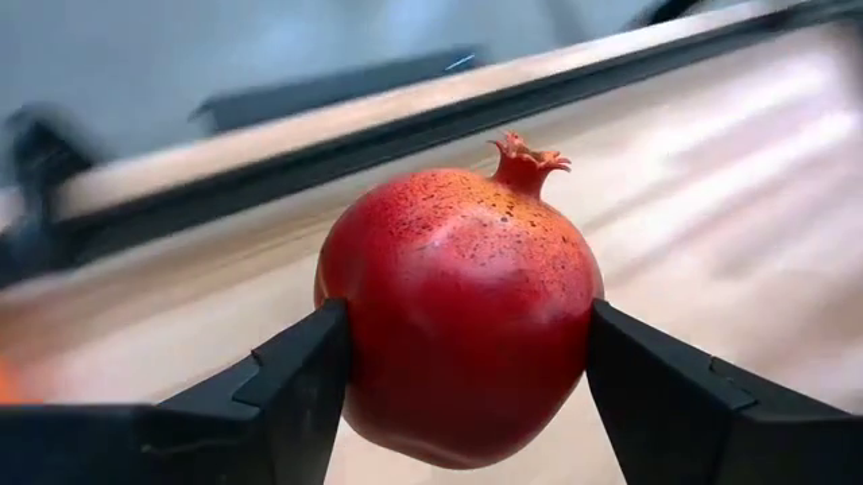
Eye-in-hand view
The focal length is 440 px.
how far is the red pomegranate at (459, 317) away from the gripper tips
Answer: 18 millimeters
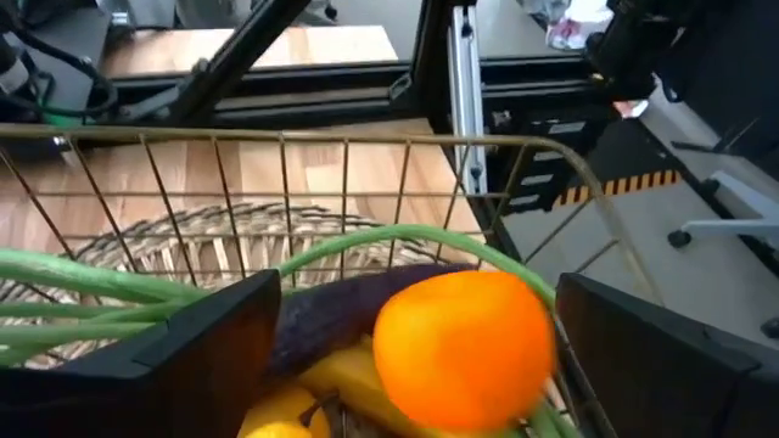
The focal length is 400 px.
how far is the eggplant at (325, 327) away from the gripper tips
Answer: 84 millimeters
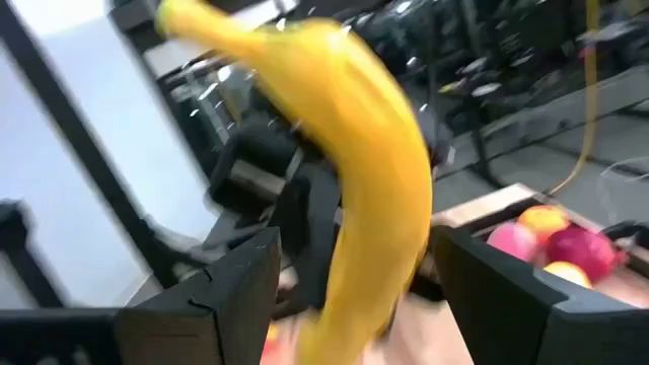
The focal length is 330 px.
how far is the banana at (355, 172) away from the gripper tips
Answer: 23 millimeters
